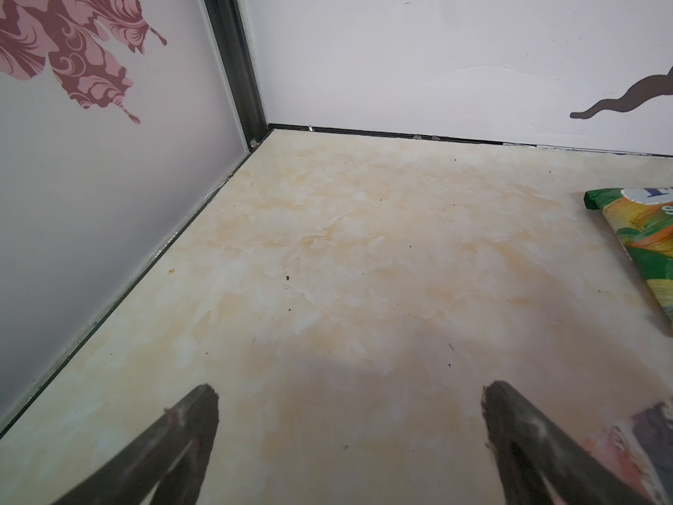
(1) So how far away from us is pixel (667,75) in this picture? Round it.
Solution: Roughly 12 in
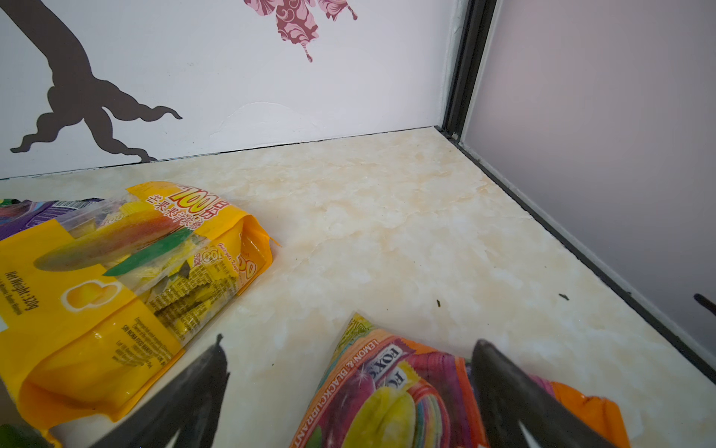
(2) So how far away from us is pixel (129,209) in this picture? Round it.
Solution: Roughly 8 in
